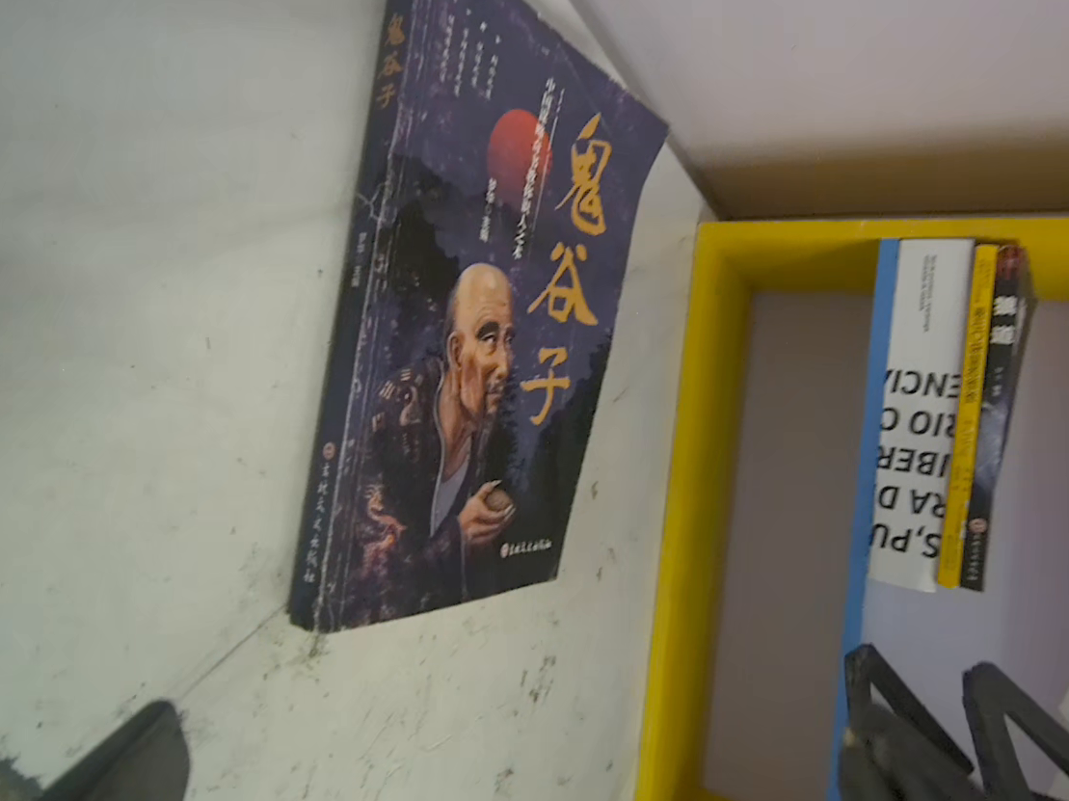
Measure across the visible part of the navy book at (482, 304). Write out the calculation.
True size: about 20.9 cm
Edges: (428, 609), (535, 13)
Size in pixels = sqrt((535 - 428)^2 + (609 - 13)^2) = 606 px
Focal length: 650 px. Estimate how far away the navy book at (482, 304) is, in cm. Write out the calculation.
Distance = focal length * true size / size in pixels = 650 * 20.9 / 606 = 22.4 cm
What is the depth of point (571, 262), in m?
0.287
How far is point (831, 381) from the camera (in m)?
0.654
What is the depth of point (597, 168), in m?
0.290
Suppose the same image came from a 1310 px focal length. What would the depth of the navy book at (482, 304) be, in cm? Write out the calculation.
Distance = focal length * true size / size in pixels = 1310 * 20.9 / 606 = 45.2 cm
